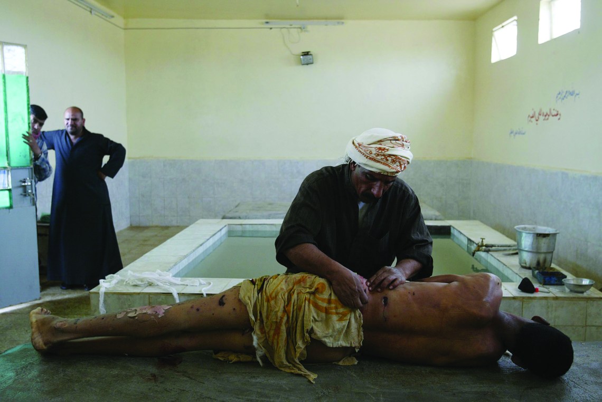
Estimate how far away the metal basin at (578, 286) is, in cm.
288.9
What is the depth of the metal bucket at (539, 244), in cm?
334.0
